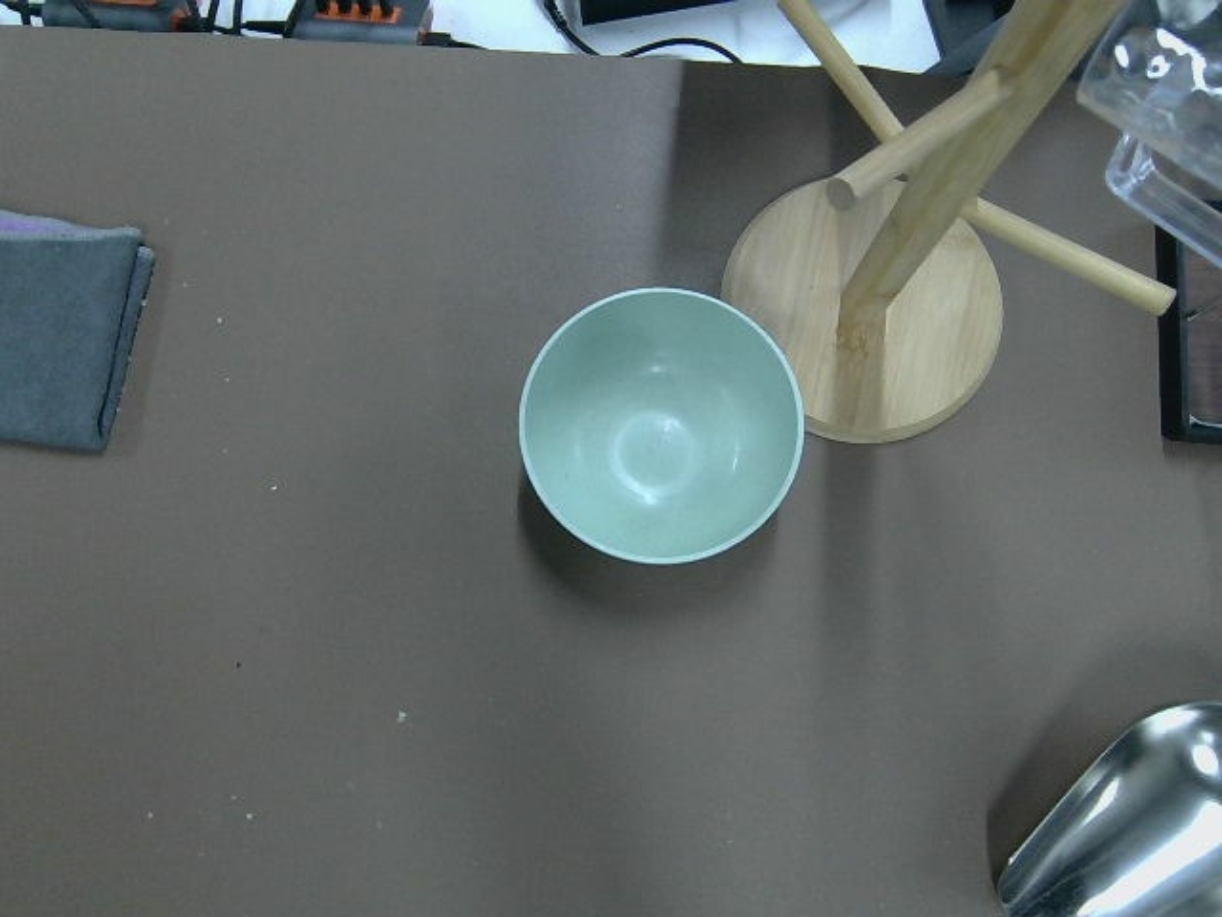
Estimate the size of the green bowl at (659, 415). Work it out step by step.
Physical size ~ 13.3 cm
Opposite edges: (520, 426), (802, 426)
Size in the image = 802 - 520 = 282 px
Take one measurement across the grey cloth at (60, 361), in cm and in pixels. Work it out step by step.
Physical size ~ 12.5 cm
Opposite edges: (49, 444), (78, 226)
Size in the image = sqrt((78 - 49)**2 + (444 - 226)**2) = 220 px
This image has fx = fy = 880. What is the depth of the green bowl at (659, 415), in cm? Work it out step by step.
Distance from the camera = focal length * physical size / size in the image = 880 * 13.3 / 282 = 41.5 cm
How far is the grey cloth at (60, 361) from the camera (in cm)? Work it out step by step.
Distance from the camera = focal length * physical size / size in the image = 880 * 12.5 / 220 = 50.0 cm
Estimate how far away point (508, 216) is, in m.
0.498
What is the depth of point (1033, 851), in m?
0.405
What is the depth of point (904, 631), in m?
0.445
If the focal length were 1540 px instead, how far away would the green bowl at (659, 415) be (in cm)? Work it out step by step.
Distance from the camera = focal length * physical size / size in the image = 1540 * 13.3 / 282 = 72.6 cm
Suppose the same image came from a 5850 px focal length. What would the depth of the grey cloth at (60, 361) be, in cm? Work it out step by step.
Distance from the camera = focal length * physical size / size in the image = 5850 * 12.5 / 220 = 332.4 cm
